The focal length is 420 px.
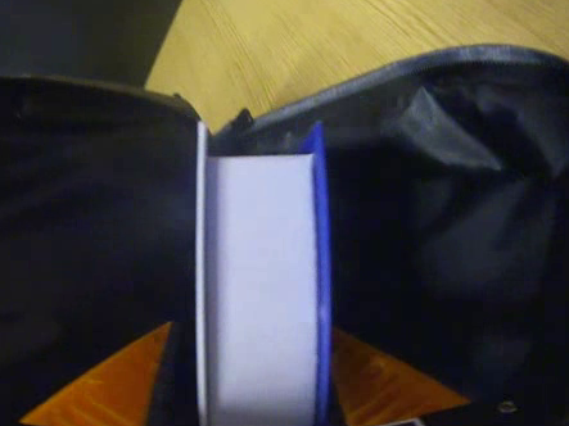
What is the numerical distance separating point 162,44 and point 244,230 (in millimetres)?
543

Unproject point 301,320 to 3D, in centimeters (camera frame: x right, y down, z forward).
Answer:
(0.5, 3.4, 11.3)

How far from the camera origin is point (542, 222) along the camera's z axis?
14.2 centimetres

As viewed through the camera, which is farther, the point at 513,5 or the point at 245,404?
the point at 513,5

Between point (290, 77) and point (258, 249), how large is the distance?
0.230 m

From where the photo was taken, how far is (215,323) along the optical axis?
0.112 m

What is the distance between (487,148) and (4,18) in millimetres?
540

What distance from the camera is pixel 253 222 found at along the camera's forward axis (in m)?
0.119

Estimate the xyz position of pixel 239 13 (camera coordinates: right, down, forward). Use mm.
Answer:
(-40, -225, 366)

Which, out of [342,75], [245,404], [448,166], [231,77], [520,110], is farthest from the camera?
[231,77]

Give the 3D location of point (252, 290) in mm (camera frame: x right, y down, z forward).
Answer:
(-8, 25, 114)

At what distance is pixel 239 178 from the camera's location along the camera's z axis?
0.399 ft

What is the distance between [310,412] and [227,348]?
33 millimetres

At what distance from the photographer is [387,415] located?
88 millimetres

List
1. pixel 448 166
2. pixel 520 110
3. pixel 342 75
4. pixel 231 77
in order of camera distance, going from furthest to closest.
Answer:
pixel 231 77, pixel 342 75, pixel 448 166, pixel 520 110

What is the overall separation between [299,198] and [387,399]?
70 mm

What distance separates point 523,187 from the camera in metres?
0.149

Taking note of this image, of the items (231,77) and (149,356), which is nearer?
(149,356)

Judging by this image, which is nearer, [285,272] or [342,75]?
[285,272]

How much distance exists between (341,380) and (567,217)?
0.109 meters

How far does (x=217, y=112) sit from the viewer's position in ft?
1.322

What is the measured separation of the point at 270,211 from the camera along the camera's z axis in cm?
12.0

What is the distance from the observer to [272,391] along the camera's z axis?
0.109 meters
